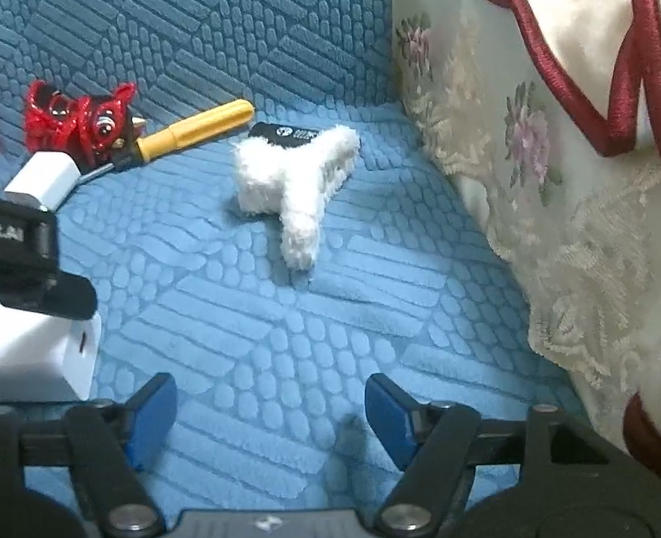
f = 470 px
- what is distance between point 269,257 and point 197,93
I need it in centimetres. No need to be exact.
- 18 cm
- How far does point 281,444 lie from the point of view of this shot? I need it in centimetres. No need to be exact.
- 17 cm
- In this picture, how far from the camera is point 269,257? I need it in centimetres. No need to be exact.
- 25 cm
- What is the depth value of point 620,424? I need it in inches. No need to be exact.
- 6 in
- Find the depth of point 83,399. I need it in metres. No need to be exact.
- 0.18 m
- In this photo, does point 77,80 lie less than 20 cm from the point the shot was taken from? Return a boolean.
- false
